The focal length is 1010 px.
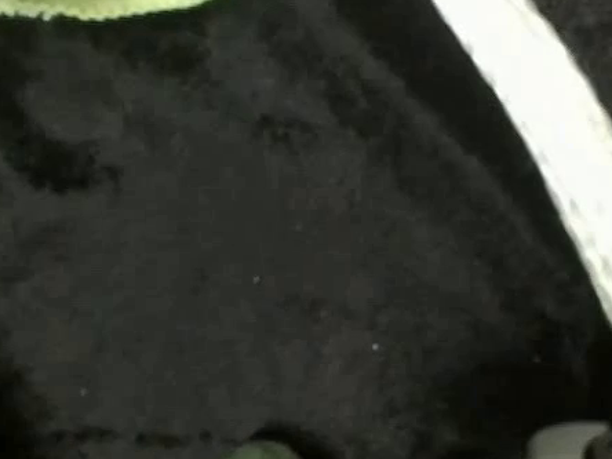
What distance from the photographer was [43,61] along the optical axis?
199 mm

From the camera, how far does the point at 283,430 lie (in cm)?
20.1

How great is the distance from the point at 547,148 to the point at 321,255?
0.048 meters

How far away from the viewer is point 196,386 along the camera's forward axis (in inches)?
8.02

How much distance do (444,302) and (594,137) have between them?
0.140 feet

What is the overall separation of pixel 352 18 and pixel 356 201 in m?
0.033

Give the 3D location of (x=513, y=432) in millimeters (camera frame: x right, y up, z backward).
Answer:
(40, -39, -190)

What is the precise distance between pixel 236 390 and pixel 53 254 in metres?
0.044

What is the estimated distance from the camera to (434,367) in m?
0.192

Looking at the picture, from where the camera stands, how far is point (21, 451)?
0.695 feet

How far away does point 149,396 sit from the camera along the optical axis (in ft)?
0.677

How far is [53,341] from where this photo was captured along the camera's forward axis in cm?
20.9

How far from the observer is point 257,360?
0.200 meters

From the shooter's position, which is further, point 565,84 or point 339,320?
point 339,320

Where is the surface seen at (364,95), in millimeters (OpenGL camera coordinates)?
(11, 24, -186)

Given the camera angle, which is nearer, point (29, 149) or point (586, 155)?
point (586, 155)

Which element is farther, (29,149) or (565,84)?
(29,149)

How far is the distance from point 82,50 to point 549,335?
0.101m

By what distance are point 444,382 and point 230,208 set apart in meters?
0.052

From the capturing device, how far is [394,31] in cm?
18.3

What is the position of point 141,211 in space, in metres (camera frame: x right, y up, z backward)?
(-0.030, 0.003, -0.200)
